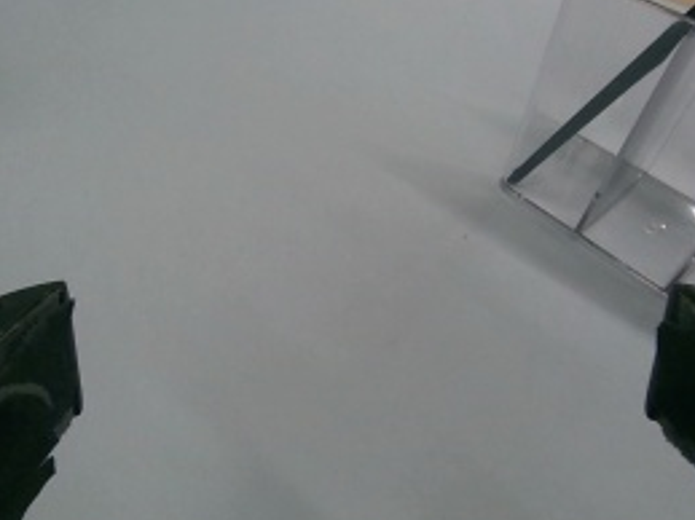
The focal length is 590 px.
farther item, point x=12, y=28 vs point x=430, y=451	Point x=12, y=28
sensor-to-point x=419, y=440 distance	20.3 centimetres
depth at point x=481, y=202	27.2 centimetres
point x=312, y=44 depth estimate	34.3 centimetres
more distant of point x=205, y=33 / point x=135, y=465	Point x=205, y=33
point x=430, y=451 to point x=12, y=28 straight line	34.5 centimetres
